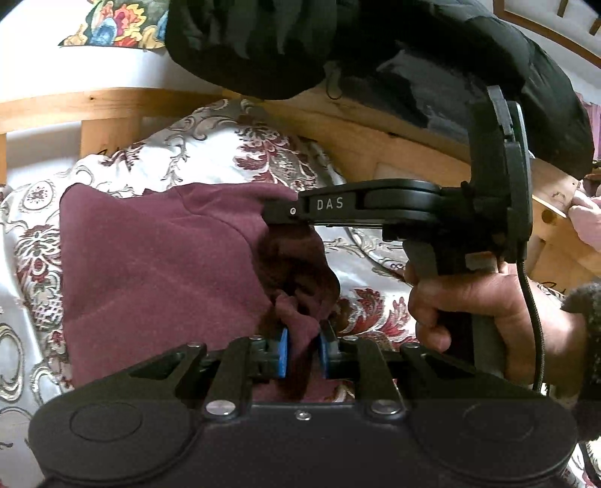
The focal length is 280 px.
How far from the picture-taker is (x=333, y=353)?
0.334ft

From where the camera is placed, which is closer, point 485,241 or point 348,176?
point 485,241

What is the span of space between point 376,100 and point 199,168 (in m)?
0.29

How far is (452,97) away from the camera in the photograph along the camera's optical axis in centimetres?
29.4

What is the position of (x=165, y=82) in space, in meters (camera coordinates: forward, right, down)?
(0.443, -0.288, -0.362)

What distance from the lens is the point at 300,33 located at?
0.855 feet

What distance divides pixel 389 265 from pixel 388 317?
0.09 metres

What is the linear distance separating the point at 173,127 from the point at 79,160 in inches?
6.84

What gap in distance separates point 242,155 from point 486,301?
1.142 ft

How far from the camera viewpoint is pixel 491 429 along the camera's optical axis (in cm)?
4.3

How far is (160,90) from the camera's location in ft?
1.29

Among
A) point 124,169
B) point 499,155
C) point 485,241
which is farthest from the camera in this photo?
point 124,169

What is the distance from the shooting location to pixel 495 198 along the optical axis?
0.359 ft

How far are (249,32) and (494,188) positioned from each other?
0.31 m

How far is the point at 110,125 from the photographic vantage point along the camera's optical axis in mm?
353

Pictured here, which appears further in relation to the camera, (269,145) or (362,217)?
(269,145)

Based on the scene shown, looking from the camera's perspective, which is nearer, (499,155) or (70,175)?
(499,155)

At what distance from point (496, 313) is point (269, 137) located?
402mm

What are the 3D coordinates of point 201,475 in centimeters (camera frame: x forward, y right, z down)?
(3.7, -1.9, 4.0)

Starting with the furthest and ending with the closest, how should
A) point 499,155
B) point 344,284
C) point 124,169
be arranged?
1. point 124,169
2. point 344,284
3. point 499,155

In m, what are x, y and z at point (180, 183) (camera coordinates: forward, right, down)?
(0.335, -0.165, -0.098)

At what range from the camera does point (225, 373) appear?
0.08m

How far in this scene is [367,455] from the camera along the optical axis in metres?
0.04
